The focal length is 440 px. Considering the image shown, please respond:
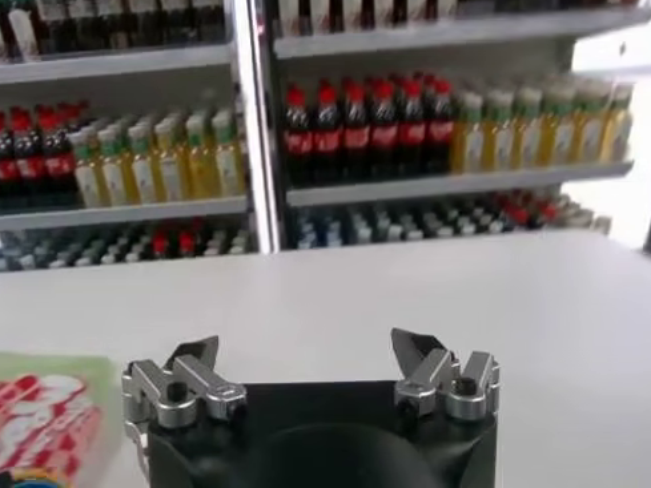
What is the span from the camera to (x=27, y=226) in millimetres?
1103

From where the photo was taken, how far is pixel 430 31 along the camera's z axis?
1032mm

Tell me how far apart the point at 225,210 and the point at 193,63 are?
14.17 inches

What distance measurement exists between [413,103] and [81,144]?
82.6cm

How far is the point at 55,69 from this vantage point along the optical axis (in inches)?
39.19

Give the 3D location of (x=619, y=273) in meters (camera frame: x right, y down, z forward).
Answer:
(0.334, 0.033, 0.521)

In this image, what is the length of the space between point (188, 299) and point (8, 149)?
890 mm

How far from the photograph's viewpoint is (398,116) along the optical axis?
1.104 meters

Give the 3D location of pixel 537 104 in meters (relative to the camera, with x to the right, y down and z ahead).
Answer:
(0.510, -0.338, 1.102)

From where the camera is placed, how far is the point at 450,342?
1.367 feet

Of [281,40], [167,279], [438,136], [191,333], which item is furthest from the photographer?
[438,136]

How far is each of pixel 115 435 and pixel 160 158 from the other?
2.955 feet

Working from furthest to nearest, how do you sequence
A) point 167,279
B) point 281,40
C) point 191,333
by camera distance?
point 281,40, point 167,279, point 191,333

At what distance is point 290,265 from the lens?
0.575 m

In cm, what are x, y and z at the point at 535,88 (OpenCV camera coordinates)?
(53.3, -39.6, 115.9)

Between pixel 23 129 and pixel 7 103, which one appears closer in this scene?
pixel 23 129

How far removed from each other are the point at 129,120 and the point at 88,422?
3.429 feet

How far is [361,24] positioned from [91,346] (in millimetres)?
935

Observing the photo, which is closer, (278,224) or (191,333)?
(191,333)

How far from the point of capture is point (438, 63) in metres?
1.372

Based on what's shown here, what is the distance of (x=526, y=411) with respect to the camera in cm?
33.8

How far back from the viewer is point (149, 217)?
3.660 feet

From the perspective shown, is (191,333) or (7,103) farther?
(7,103)
